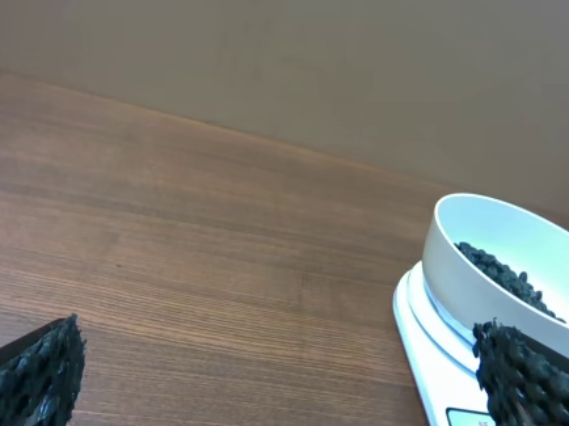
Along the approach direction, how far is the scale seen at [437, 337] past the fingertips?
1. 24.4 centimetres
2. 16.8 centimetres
2

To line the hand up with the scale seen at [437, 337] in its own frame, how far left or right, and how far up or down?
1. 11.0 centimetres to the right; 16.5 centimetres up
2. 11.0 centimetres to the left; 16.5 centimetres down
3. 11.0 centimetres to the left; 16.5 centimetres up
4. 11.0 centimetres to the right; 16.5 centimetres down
4

